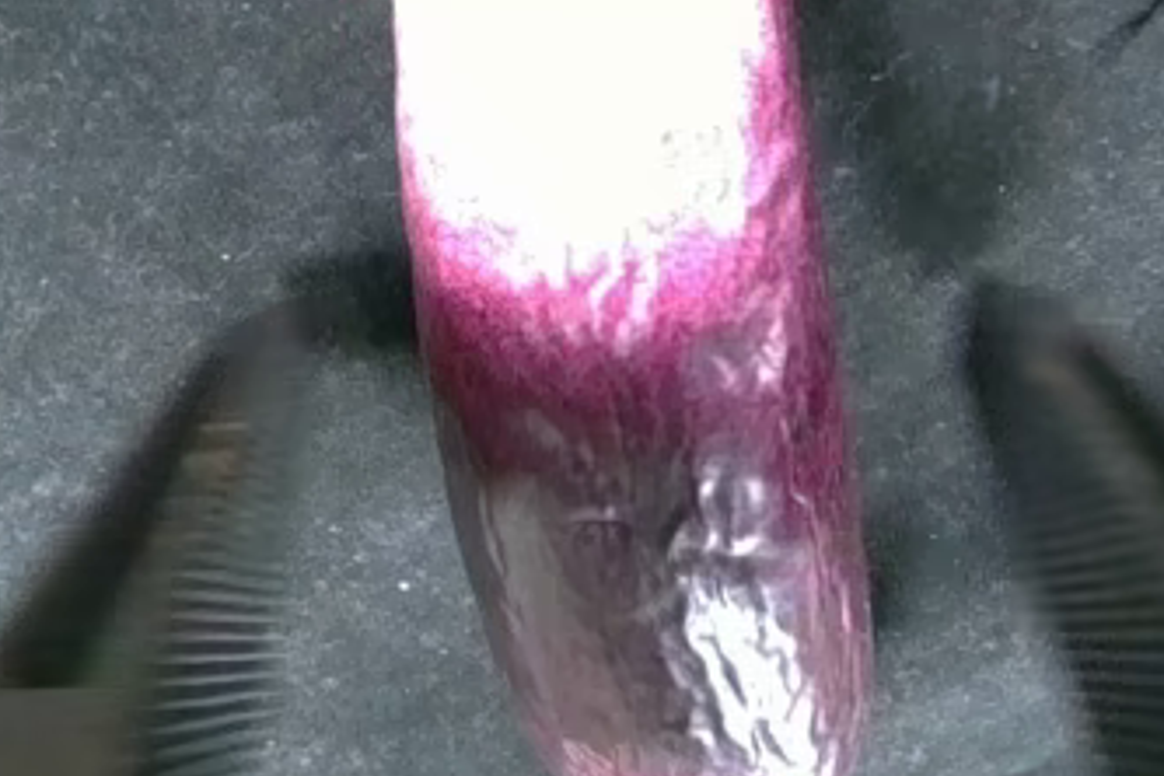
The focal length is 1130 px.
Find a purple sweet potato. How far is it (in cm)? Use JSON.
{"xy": [606, 162], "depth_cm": 8.1}
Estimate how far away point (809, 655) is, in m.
0.106
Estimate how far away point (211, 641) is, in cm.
8.5
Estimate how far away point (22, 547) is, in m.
0.152
